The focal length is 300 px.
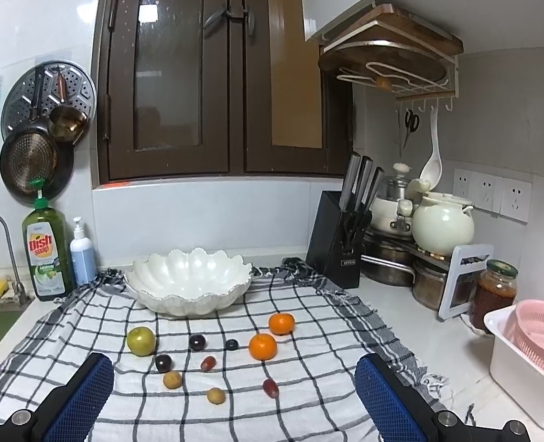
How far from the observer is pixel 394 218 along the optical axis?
2.379 feet

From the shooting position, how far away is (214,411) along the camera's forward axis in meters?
0.308

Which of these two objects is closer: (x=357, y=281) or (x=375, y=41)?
(x=375, y=41)

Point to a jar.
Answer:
[495, 290]

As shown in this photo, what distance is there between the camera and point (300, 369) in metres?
0.404

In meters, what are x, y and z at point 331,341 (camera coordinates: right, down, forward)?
(0.111, 0.208, 0.482)

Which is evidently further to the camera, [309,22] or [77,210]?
[309,22]

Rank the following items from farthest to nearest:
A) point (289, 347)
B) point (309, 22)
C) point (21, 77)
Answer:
point (309, 22), point (21, 77), point (289, 347)

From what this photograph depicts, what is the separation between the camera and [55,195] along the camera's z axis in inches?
23.89

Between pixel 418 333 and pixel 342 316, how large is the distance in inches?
6.49

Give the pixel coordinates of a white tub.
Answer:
(531, 386)

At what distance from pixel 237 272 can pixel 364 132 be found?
0.577m

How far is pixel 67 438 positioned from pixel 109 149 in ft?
2.597

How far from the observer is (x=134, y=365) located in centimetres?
37.5

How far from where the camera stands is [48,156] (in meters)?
0.548

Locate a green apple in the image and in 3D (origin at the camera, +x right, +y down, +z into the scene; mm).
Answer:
(140, 341), at (-202, 183, 395)

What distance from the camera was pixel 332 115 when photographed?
0.886 m

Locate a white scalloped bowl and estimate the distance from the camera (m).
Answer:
[190, 283], 0.683 m

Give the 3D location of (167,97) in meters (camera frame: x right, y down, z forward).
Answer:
(-0.274, -0.353, 0.730)

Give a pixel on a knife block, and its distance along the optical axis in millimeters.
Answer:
(342, 244), 689 millimeters

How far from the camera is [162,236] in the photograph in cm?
72.8

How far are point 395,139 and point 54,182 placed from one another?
945 millimetres
